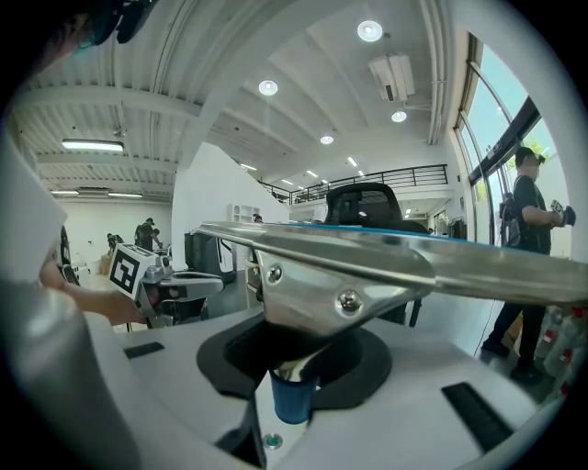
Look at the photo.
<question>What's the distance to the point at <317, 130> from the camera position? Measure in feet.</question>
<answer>15.6</answer>
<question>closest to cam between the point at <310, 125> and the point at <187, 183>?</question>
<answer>point at <187, 183></answer>
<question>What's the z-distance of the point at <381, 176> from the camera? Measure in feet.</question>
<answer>14.8</answer>
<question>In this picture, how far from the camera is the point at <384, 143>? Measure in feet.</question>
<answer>13.4</answer>
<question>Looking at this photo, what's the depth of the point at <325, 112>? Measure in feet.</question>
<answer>12.8</answer>
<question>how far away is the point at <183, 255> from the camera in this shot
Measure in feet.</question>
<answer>7.8</answer>
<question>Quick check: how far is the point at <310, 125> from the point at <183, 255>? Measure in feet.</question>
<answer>19.4</answer>
